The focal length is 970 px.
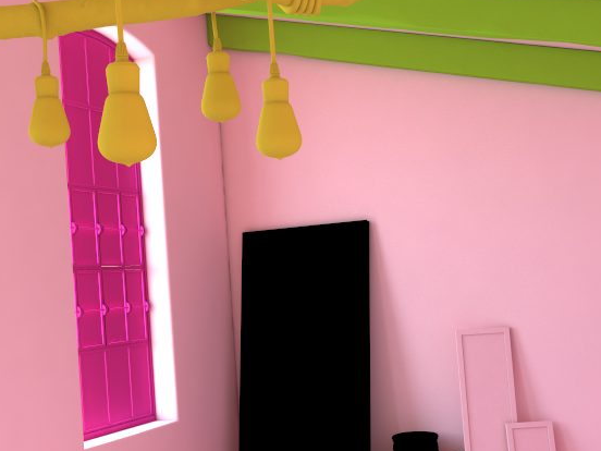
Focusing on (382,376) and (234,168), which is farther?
(234,168)

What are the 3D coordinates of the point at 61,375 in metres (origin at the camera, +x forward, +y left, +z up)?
(6.20, 1.56, -0.97)

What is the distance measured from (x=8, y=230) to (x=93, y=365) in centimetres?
145

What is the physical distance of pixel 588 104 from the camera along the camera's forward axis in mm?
7362

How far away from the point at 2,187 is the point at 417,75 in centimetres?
356

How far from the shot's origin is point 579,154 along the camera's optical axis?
7373mm

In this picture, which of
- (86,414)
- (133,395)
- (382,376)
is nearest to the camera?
(86,414)

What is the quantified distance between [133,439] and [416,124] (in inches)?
131

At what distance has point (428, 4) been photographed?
5934 mm

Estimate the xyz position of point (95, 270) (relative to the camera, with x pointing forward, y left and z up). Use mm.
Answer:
(7005, 1501, -330)

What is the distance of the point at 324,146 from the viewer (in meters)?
8.19

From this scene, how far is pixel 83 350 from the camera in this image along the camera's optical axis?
6.79 meters

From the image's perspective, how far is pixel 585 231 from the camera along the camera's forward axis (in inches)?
289

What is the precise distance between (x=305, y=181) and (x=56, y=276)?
105 inches

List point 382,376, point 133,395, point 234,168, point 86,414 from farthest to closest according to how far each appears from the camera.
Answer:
point 234,168 → point 382,376 → point 133,395 → point 86,414

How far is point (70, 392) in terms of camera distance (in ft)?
20.6

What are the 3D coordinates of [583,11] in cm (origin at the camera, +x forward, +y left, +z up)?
(558, -159, 120)

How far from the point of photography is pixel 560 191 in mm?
7419

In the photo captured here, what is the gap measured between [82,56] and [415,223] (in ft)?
9.56

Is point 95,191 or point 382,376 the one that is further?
point 382,376

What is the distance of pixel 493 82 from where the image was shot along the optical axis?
7646 mm

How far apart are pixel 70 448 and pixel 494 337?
3329mm

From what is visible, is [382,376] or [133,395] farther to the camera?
[382,376]
